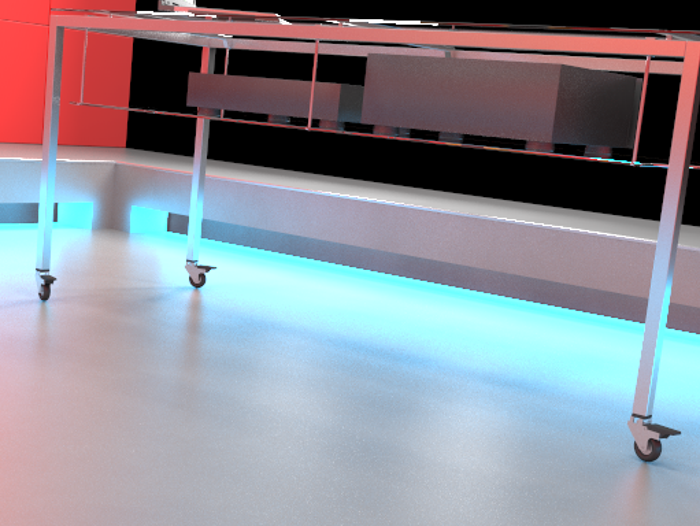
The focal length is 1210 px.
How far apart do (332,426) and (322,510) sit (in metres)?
0.43

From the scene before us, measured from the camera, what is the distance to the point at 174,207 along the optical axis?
431 centimetres

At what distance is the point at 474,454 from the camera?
6.39ft

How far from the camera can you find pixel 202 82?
276cm

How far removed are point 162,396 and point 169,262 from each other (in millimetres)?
1710

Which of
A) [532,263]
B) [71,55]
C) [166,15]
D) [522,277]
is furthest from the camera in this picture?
[71,55]

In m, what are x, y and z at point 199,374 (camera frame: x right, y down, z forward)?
(-0.29, 0.21, 2.30)

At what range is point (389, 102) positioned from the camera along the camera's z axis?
2462 millimetres

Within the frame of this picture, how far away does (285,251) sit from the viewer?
168 inches

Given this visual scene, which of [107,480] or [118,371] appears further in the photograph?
[118,371]

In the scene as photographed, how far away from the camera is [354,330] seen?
2927 millimetres

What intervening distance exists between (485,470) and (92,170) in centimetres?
285

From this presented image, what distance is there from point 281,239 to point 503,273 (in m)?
0.88

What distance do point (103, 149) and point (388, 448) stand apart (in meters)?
3.58

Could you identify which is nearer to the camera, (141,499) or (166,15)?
(141,499)

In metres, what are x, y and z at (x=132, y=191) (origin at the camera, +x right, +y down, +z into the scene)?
(-0.80, -0.26, 4.43)

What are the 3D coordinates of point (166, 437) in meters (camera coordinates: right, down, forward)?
(-0.28, 0.27, 1.85)

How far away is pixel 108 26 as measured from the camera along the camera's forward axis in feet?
8.89

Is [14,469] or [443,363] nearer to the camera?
[14,469]

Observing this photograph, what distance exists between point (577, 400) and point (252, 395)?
0.67 metres

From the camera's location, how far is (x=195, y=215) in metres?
3.30

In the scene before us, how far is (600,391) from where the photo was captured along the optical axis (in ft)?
8.31

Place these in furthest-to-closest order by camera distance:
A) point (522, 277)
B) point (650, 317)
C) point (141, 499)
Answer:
point (522, 277) > point (650, 317) > point (141, 499)
